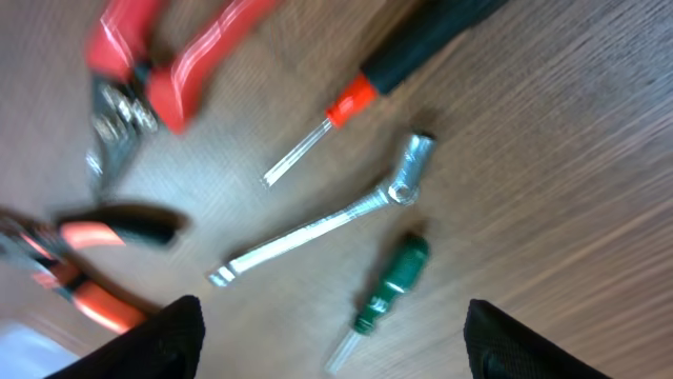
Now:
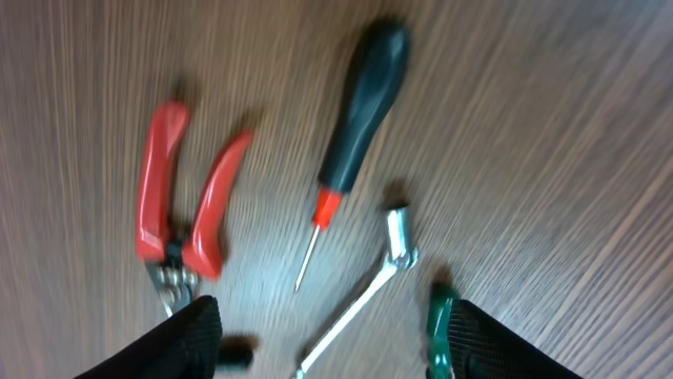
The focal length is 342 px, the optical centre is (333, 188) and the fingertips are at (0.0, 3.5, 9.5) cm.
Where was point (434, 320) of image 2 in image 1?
[394, 268]
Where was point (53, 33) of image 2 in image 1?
out of view
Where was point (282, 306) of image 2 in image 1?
[237, 196]
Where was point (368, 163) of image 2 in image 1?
[416, 77]
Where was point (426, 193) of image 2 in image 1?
[454, 136]
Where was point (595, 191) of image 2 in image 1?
[597, 202]
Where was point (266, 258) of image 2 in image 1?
[246, 136]
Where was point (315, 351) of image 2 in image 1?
[252, 256]
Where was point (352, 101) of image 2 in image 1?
out of view
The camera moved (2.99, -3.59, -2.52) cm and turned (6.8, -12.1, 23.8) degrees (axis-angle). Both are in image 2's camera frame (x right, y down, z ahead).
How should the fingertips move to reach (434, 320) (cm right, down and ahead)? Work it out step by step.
Match in image 1: (394, 268)
Lens distortion: small
With the camera's turn undone = (394, 268) rotated by (-6.8, 12.1, -23.8) degrees = (514, 268)
Parallax in x = 514 - 434 = 80 px
Pixels from centre = 514 - 333 = 181 px
Depth = (focal length * move right - pixels from centre * move ahead) / parallax = (342 * 2.99 - 181 * (-2.52)) / 80 = (1022.58 - (-456.12)) / 80 = 1478.7 / 80 = 18.5 cm
Right of the camera = (x - centre x) * depth / focal length = (434 - 333) * 18.5 / 342 = 5.5 cm
Down from the camera = (y - centre y) * depth / focal length = (320 - 188) * 18.5 / 342 = 7.1 cm
From the fingertips = (right, down, depth) - fingertips = (5.5, 7.1, 18.5) - (0.0, 3.5, 9.5) = (5.5, 3.6, 9.0) cm
Between the fingers? no
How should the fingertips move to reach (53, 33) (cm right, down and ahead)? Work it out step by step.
Match in image 1: out of view, so can't triangulate
Estimated depth ~ 17.1 cm
Right of the camera ~ -14.2 cm
Down from the camera ~ -7.8 cm
From the fingertips = (right, down, depth) - fingertips = (-14.2, -7.8, 17.1) - (0.0, 3.5, 9.5) = (-14.2, -11.3, 7.6) cm
Between the fingers? no
